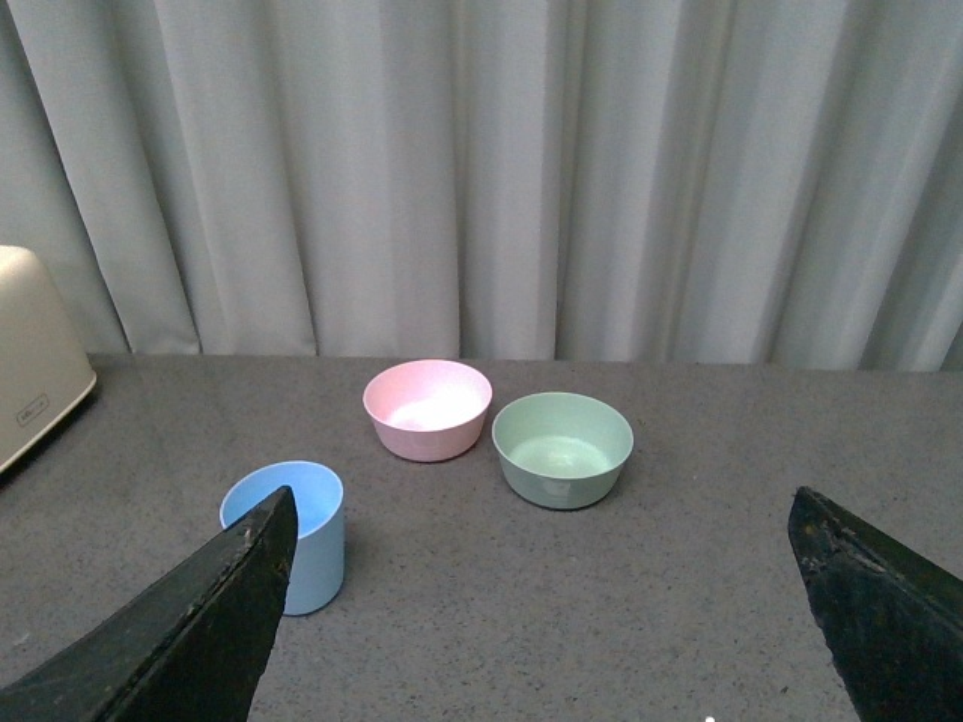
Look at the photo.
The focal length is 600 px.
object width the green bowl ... 0.114 m
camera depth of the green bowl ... 0.563 m
